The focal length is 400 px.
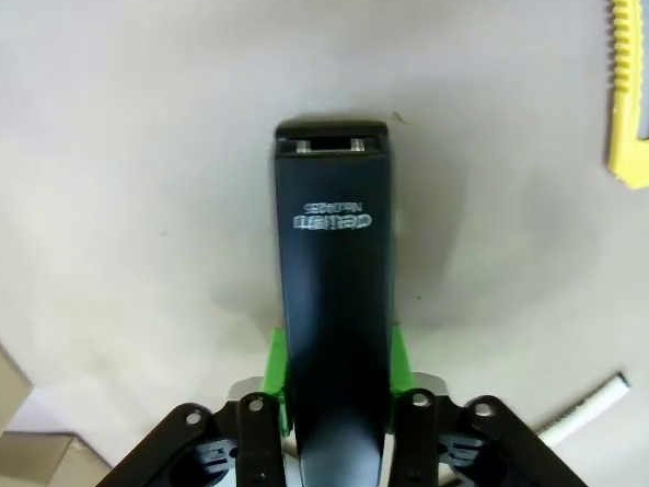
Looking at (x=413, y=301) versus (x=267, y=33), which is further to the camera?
(x=413, y=301)

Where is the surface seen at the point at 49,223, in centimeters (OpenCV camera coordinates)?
(-11.2, -0.9, 13.5)

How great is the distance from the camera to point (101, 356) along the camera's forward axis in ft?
0.546

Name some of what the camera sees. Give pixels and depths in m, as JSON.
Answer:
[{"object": "yellow cutter", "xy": [633, 83], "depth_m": 0.091}, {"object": "black stapler", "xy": [332, 259], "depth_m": 0.099}]

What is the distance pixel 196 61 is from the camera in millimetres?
107

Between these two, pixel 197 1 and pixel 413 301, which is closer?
pixel 197 1

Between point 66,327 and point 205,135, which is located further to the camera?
point 66,327

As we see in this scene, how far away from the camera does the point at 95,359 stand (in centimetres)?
16.8

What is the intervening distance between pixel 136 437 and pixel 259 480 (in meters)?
0.166

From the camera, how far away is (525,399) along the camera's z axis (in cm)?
16.2

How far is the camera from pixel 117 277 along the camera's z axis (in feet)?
0.474

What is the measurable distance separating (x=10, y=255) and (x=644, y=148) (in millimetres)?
259

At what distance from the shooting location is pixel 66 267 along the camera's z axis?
14.4cm

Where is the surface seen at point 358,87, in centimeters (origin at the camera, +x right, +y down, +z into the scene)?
(1.0, -4.5, 10.9)

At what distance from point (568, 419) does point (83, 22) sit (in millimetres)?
272

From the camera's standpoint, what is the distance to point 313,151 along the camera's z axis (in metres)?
0.093

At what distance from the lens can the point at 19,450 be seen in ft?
0.662

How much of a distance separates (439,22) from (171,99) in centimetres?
8.4
